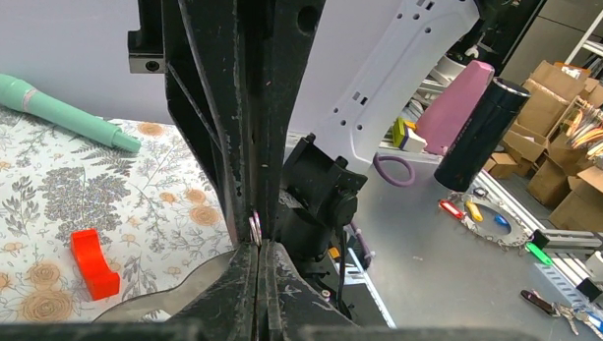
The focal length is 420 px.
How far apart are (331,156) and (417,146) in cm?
53.3

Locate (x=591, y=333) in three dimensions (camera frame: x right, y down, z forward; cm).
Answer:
(40.4, 22.9, 60.2)

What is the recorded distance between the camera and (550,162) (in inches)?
125.96

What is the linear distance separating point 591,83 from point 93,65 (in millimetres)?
4086

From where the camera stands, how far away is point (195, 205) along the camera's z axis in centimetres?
55.5

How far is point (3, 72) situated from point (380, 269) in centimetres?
61.3

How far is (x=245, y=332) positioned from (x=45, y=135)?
24.44 inches

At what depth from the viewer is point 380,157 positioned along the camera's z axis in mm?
818

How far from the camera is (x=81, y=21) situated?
599 mm

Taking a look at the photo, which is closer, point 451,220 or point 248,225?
point 248,225

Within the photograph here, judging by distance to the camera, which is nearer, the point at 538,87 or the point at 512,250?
the point at 512,250

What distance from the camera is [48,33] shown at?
59.2 centimetres

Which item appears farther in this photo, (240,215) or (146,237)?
(146,237)

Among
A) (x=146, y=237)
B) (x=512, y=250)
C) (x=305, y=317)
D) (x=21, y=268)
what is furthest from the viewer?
(x=512, y=250)

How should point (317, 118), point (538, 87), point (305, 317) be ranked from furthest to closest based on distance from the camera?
point (538, 87), point (317, 118), point (305, 317)

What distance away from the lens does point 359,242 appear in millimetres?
594

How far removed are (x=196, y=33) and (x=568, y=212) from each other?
3.201 metres

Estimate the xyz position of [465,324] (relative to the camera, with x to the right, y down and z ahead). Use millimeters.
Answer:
(206, 194, 533)

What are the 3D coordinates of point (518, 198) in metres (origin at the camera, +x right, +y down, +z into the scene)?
(1.538, 0.201, 3.106)

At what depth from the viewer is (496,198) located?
0.869 m

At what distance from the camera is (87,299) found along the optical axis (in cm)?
38.7

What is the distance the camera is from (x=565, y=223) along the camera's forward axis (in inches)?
110.53

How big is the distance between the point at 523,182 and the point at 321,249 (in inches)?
131.34
